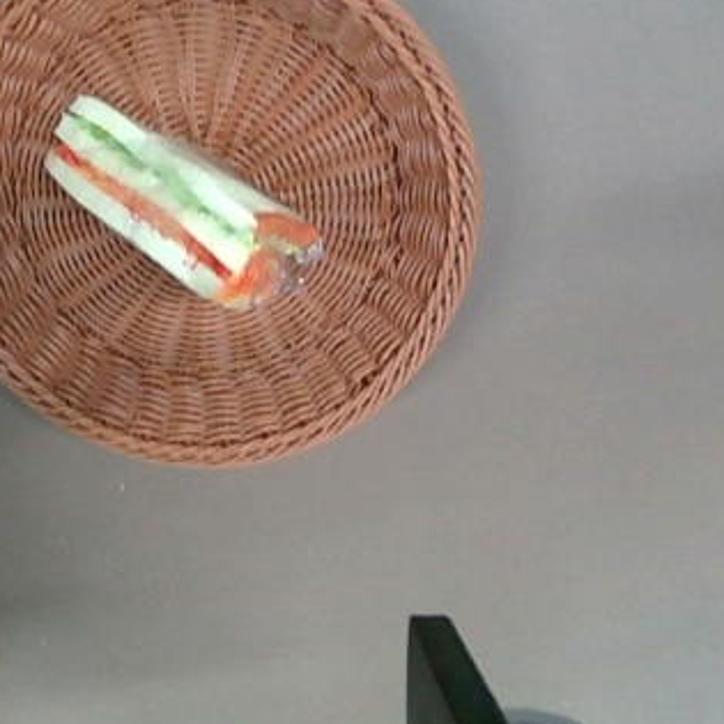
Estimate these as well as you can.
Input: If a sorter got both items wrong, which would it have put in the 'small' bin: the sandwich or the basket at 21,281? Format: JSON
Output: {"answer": "the basket"}
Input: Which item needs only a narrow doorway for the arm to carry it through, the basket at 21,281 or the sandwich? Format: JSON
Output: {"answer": "the sandwich"}
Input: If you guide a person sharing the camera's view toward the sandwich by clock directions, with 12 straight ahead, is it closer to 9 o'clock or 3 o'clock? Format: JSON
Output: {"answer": "9 o'clock"}
